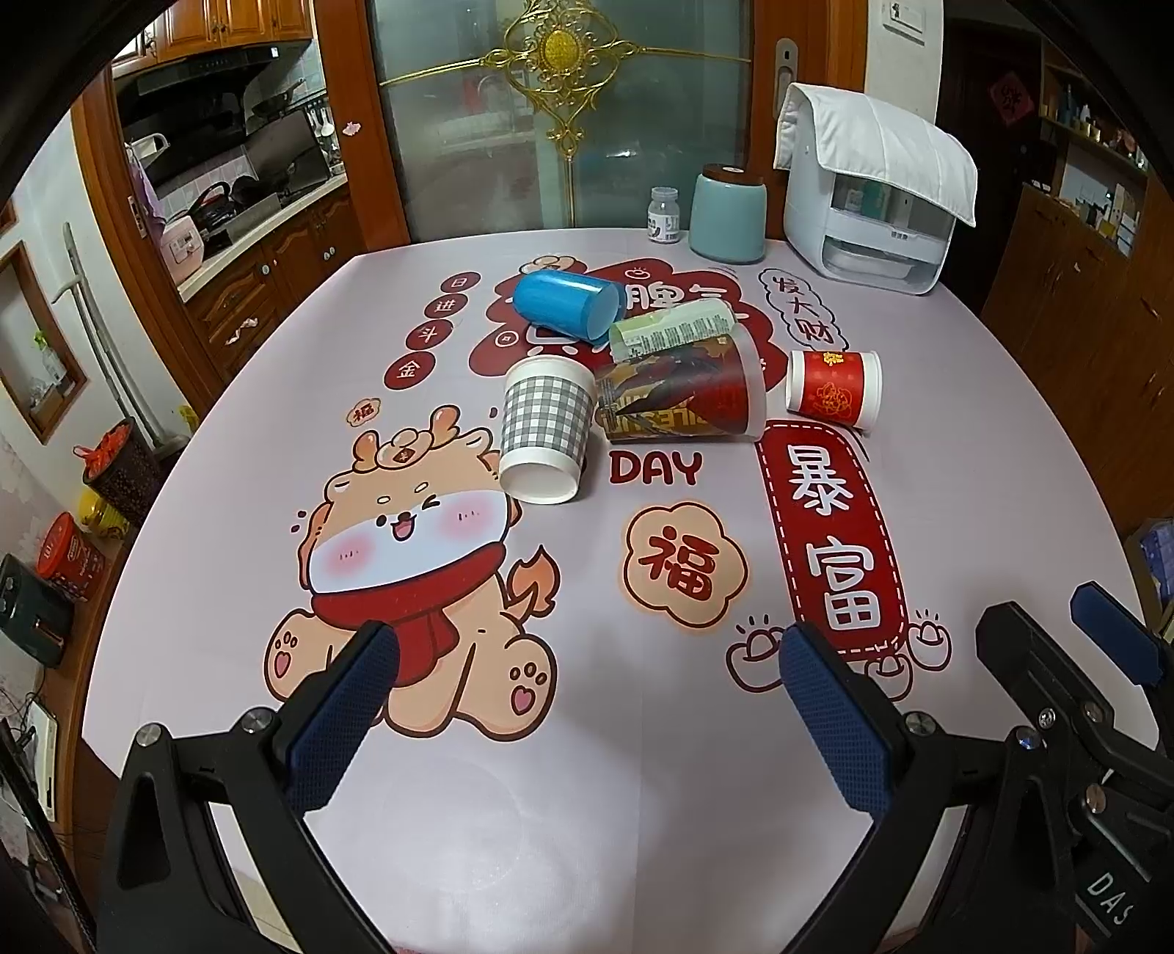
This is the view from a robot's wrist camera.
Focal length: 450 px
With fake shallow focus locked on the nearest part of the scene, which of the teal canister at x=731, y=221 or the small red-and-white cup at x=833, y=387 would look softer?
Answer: the teal canister
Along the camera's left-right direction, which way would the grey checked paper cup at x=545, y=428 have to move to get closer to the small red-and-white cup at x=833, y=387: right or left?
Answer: right
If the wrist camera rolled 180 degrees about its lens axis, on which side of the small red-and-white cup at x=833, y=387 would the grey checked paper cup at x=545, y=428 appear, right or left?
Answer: right
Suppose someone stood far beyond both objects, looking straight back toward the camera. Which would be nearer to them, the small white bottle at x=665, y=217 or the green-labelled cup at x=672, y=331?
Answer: the small white bottle
